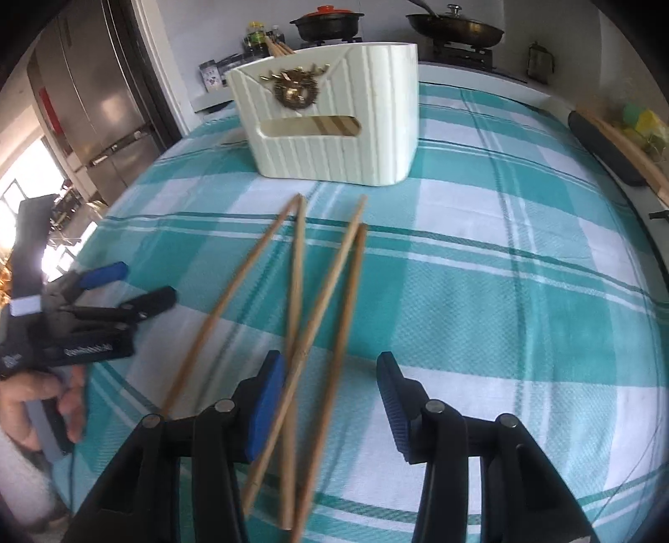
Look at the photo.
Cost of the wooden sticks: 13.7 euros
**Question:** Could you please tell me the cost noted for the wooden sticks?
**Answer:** The noted cost of the wooden sticks is 13.7 euros.

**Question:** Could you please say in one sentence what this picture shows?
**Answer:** A black gripper with blue pads reaches towards four thin wooden sticks lying on a checked tablecloth, with a cream ribbed holder behind them.

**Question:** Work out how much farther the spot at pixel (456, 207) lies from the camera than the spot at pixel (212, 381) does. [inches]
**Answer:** 2.0 in

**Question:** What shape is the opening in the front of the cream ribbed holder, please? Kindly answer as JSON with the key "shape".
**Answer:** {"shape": "rounded rectangle"}

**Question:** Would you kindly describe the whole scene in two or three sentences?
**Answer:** A table in a kitchen is covered with a teal and white checked cloth, on which four thin wooden sticks lie in front of a cream ribbed holder. Cookware sits on the hob in the background, and a tall metallic fridge stands at the upper left. On the left, a hand holds another black gripper, while the jaws of the camera's own gripper appear at the bottom.

